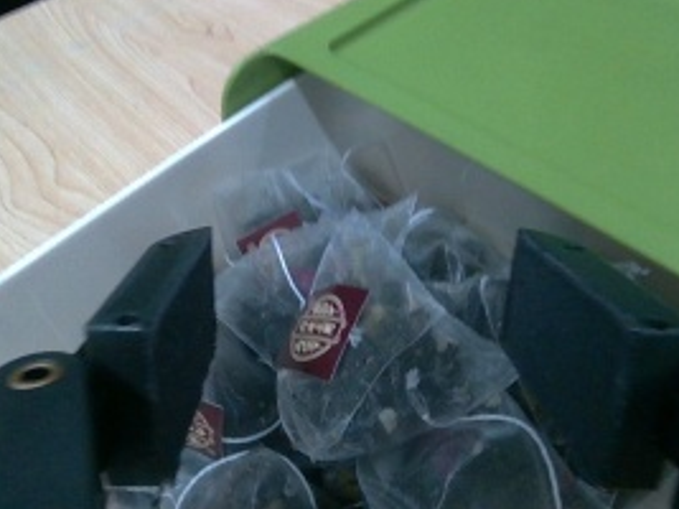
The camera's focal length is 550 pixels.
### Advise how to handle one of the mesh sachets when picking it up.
Grip it gently so the thin mesh doesn't tear and spill its contents.

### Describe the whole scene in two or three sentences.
A pale container filled with see-through mesh tea bags, some with dark red tags, sits on a light wood-grain surface. A green lid or panel covers part of the container at the upper right. Two dark gripper fingers reach in from the left and right sides.

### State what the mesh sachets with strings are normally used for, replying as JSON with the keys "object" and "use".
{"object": "tea bag", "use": "steeping in hot water to make tea"}

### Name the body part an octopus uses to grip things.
An octopus grips things with the suckers on its arms.

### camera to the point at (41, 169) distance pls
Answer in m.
0.306 meters.

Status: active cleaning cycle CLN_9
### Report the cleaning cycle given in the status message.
The active cleaning cycle is CLN_9.

